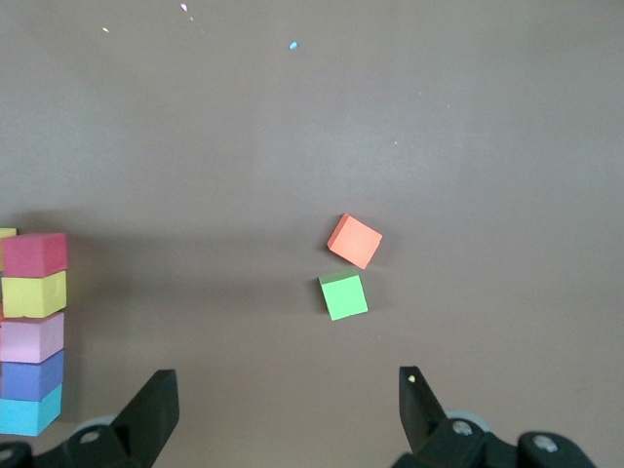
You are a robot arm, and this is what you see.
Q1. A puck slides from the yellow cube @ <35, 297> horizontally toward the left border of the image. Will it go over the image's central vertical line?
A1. No.

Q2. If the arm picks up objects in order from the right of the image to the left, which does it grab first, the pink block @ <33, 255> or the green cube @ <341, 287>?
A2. The green cube.

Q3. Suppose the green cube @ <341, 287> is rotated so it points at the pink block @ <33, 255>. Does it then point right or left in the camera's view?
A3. Left.

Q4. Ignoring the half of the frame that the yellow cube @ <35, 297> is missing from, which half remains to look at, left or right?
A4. Left.

